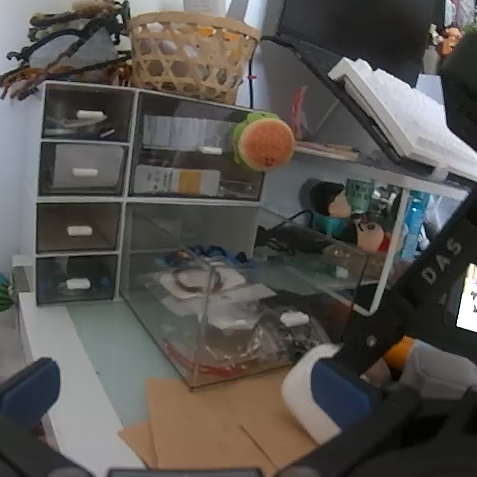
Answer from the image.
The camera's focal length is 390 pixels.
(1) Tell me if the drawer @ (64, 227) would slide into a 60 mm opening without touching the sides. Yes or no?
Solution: yes
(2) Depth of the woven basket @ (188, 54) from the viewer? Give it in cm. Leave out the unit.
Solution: 27.9
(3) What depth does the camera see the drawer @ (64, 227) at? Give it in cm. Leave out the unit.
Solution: 30.6
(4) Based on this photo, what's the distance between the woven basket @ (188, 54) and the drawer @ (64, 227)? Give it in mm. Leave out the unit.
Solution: 171
